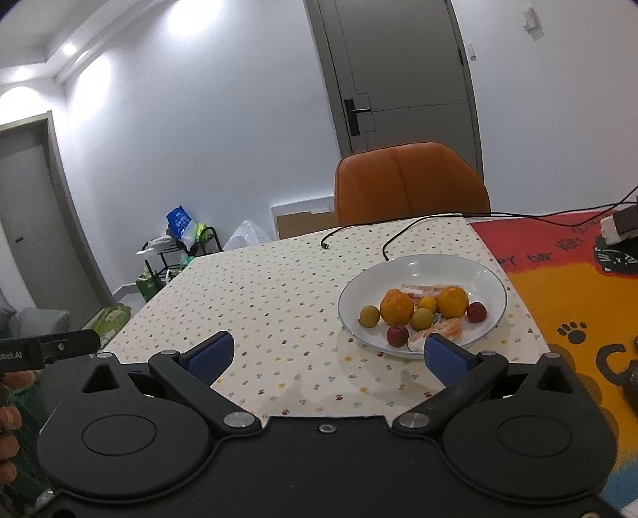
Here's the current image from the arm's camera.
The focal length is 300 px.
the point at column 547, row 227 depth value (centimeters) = 50.0
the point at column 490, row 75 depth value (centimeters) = 114.5
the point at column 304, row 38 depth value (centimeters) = 143.7
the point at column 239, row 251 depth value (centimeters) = 73.3
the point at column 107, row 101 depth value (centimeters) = 166.7
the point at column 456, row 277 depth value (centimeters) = 39.1
